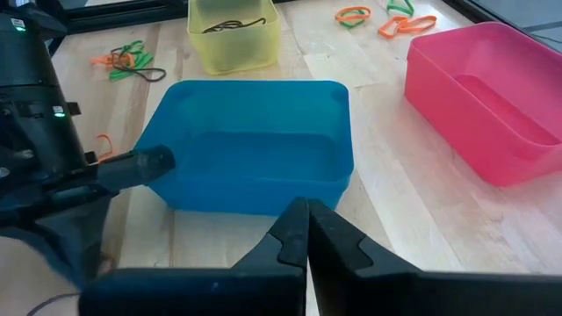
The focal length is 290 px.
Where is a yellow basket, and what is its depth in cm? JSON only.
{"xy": [234, 49], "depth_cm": 40.1}
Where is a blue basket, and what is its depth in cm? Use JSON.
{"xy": [256, 134], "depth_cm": 33.8}
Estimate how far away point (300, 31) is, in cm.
49.9
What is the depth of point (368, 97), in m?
0.373
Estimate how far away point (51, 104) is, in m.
0.191
